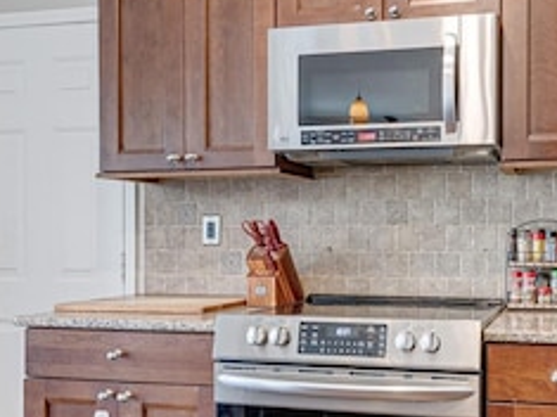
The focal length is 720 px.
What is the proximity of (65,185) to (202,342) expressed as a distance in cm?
134

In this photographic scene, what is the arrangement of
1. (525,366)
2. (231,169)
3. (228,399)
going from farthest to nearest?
(231,169)
(228,399)
(525,366)

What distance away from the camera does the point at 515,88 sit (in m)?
2.13

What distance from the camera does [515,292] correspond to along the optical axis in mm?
2326

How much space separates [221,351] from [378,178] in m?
0.90

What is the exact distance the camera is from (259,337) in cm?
210

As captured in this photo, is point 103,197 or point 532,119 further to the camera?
point 103,197

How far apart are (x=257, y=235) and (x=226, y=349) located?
1.85 ft

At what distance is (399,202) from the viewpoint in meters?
2.62

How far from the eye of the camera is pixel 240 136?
8.35 ft

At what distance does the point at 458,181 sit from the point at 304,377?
37.7 inches

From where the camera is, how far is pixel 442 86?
214cm

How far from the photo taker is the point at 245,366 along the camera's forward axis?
2.13m

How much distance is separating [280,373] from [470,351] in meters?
0.55

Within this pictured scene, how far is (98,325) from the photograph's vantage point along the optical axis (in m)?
2.38

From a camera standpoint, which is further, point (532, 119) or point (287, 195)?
point (287, 195)

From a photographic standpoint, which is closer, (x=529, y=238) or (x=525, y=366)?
(x=525, y=366)

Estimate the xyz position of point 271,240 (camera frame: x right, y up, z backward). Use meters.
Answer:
(-0.01, -0.12, -2.60)

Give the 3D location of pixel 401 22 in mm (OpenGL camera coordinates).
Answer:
(390, 576, -2225)

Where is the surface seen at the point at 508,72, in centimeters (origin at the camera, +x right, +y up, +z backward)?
(71, 42, -214)

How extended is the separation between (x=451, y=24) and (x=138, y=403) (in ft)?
4.93

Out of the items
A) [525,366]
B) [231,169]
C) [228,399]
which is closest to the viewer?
[525,366]

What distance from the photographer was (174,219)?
3.06 m
